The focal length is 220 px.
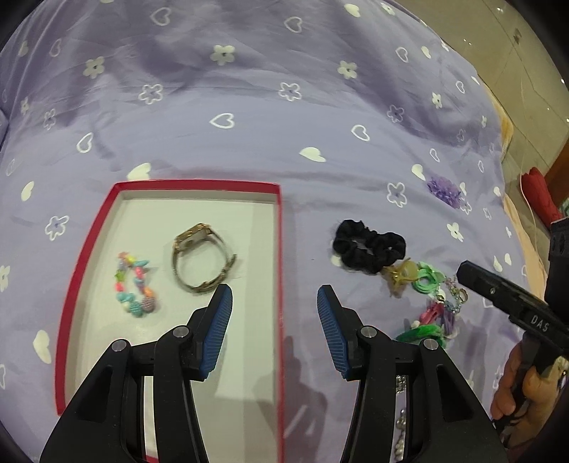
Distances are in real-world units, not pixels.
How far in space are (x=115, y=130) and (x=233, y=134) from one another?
19.6 centimetres

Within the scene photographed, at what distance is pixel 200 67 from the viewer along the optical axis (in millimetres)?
276

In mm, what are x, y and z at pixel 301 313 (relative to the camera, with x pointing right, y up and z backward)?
(24, -73, -192)

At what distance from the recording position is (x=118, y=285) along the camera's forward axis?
17.8 centimetres

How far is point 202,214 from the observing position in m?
0.236

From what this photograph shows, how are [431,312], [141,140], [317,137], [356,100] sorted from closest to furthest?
[431,312] → [141,140] → [317,137] → [356,100]

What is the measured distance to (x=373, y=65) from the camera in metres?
0.318

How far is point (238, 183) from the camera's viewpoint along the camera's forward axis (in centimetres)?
23.7

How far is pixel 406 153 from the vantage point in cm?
36.8

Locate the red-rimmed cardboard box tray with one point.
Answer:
(276,249)

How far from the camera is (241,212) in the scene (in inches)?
9.57

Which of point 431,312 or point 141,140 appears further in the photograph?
point 141,140

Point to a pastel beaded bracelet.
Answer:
(135, 284)

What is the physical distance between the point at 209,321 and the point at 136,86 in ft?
1.279

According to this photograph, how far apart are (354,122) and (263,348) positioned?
39.9 centimetres

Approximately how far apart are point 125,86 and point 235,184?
287mm

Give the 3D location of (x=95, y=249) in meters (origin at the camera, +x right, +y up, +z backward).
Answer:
(-0.202, -0.017, -0.186)

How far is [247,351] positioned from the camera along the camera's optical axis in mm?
166

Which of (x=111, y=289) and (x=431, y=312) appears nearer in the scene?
(x=111, y=289)

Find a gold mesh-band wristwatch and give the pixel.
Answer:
(201, 258)
